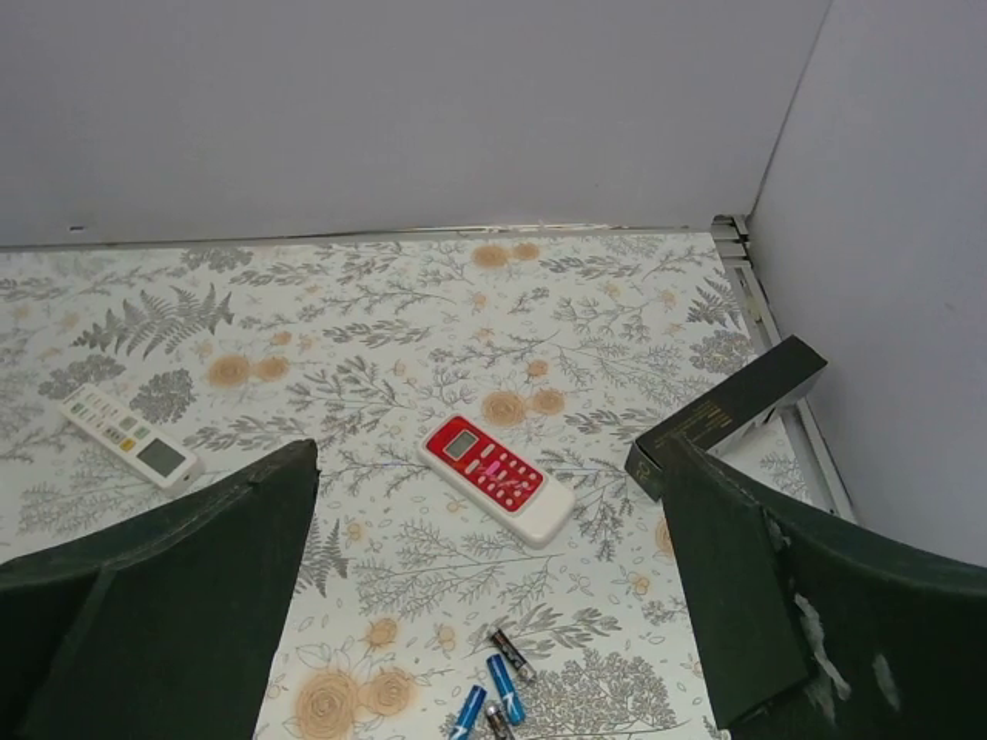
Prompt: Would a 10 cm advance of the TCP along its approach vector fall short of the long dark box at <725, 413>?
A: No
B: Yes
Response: B: Yes

